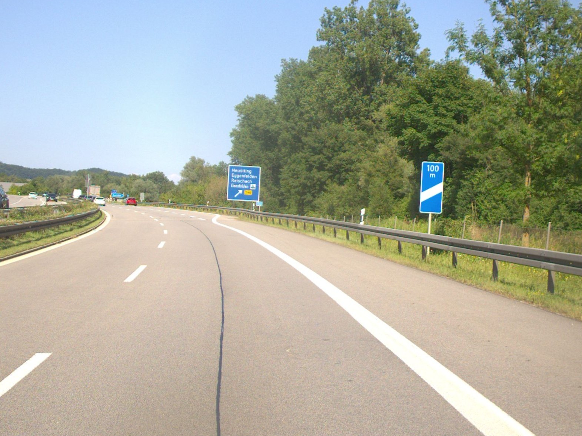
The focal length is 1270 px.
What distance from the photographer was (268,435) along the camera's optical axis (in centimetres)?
823

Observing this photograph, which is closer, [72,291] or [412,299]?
[412,299]

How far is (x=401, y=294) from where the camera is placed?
20.2 m

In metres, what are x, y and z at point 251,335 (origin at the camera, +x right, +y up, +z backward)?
(-0.44, -1.31, -14.19)

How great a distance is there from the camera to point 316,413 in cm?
910

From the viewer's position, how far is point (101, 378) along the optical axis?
10.8 m

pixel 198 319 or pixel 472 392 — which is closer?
pixel 472 392

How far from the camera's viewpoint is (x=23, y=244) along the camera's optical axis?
36.0m

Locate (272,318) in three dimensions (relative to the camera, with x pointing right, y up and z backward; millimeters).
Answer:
(-239, -1282, -16254)

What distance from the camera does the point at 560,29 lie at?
150ft

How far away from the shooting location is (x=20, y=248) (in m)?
34.9

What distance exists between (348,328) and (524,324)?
2175 millimetres

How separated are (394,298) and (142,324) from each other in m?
5.26

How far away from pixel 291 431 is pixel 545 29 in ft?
130

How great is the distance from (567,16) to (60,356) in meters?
36.2

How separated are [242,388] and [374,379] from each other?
3.75 ft

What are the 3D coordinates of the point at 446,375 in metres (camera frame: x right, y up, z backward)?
(1.35, -1.35, -11.02)

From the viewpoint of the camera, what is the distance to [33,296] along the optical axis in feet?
64.2

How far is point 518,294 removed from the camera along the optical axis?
2018 centimetres

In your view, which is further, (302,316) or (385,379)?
(302,316)

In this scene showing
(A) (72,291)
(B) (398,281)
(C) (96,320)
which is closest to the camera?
(C) (96,320)

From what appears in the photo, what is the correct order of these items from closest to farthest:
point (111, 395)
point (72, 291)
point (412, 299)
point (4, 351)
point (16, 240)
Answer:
point (111, 395)
point (4, 351)
point (412, 299)
point (72, 291)
point (16, 240)

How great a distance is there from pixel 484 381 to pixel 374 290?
412 inches
